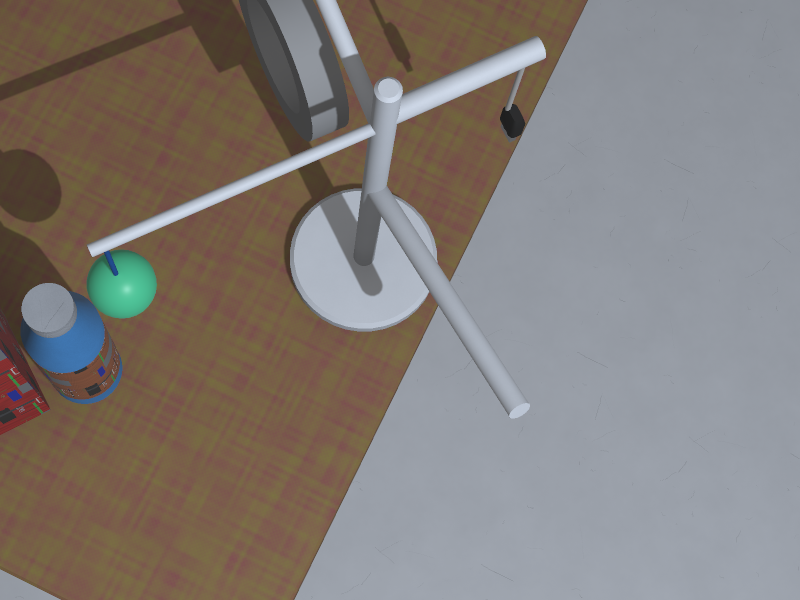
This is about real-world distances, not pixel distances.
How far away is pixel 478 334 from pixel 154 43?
400mm

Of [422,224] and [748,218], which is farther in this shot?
[748,218]

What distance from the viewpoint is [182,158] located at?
39.43 inches

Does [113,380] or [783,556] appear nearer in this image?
[113,380]

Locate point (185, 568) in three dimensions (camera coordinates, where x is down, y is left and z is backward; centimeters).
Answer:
(17.9, 14.3, -92.0)

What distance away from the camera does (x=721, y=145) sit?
1.921 meters

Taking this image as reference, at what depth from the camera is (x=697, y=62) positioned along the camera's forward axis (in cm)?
195.5

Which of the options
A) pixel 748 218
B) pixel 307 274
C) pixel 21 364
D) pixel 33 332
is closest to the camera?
pixel 33 332

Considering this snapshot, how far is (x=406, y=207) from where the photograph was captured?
0.988m

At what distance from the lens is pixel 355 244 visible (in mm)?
946

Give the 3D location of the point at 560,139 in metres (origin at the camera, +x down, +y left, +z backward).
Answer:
(-0.222, -0.222, -1.907)

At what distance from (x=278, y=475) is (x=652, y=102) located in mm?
1153

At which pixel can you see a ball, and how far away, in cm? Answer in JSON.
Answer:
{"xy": [123, 286], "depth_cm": 76.8}

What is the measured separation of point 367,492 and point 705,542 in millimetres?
437

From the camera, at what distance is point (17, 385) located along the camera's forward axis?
857 mm

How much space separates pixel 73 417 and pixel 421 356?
35.37 inches

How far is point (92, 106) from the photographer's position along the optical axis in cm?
100.8

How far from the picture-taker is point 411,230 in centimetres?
81.5

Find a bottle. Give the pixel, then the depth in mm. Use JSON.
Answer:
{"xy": [70, 343], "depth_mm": 828}
